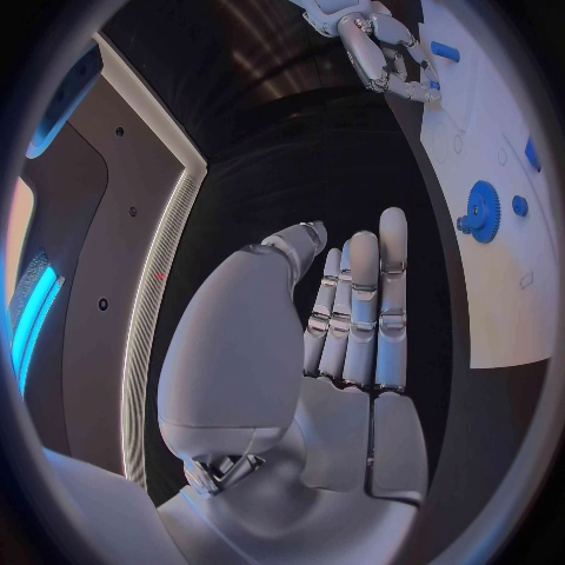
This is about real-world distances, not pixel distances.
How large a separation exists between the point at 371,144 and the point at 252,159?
0.87 meters

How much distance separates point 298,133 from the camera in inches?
38.23

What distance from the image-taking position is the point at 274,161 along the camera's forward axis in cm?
98.7

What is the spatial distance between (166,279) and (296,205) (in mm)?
1271

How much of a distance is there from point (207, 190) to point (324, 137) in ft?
3.58

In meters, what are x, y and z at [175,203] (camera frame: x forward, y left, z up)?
(1.342, 1.119, 0.666)

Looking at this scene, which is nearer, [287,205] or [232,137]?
[287,205]

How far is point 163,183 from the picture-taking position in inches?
49.62

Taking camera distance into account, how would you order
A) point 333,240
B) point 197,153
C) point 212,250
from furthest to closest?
point 197,153, point 212,250, point 333,240

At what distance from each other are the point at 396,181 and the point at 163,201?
192.6 centimetres

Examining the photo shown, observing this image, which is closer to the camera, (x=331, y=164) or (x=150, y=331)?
(x=331, y=164)

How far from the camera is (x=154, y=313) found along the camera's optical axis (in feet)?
3.75

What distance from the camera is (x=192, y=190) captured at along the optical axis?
4.768 ft

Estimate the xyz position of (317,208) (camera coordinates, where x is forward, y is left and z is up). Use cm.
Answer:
(74.7, -15.9, 29.6)

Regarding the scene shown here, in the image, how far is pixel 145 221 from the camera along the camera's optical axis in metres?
1.14

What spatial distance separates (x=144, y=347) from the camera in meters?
1.03

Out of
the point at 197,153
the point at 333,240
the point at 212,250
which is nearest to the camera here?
the point at 333,240

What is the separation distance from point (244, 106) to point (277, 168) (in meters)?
0.67

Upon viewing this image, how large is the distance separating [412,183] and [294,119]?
3.204 ft

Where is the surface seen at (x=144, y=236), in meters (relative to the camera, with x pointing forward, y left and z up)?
(1.136, 1.326, 0.361)

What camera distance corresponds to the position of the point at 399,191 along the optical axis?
588 mm

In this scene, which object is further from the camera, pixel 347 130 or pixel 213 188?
pixel 213 188

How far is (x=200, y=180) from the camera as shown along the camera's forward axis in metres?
1.52
